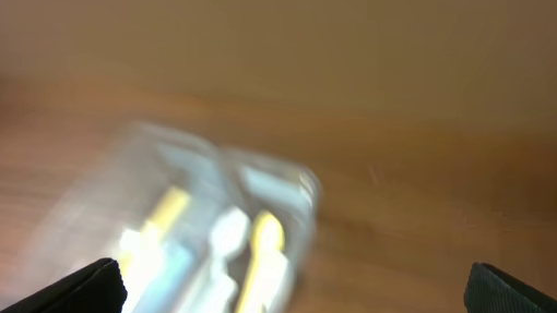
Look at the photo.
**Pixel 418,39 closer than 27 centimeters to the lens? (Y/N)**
N

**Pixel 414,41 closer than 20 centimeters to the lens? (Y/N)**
N

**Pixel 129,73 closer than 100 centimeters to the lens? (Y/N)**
Y

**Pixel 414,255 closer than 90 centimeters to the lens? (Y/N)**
Y

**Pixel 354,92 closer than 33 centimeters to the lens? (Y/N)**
N

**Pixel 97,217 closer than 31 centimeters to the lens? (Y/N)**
N

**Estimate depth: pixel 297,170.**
approximately 54.7 centimeters

